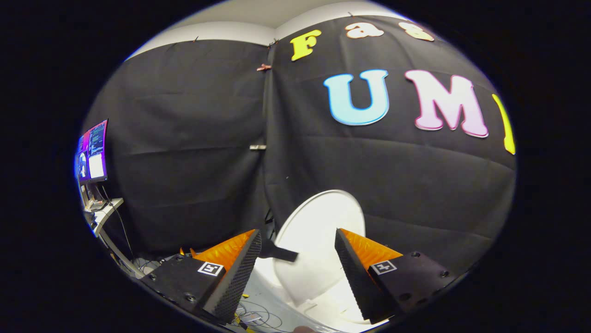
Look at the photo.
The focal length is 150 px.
Q: How far off is the black cloth wall near 184,138 from whoever took this picture, in centimeters? Tell me briefly.
A: Depth: 62.6 cm.
Q: does the camera sit more than 100 cm from the spot at pixel 372,141
Write 1 for yes and 0 for no.
A: 0
Q: Looking at this photo, what's the depth of the spot at pixel 407,232, in centimeters? Answer in a sentence.
A: Its depth is about 52.0 cm.
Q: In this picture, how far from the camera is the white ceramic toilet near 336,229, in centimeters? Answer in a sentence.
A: I can't find the white ceramic toilet in this picture.
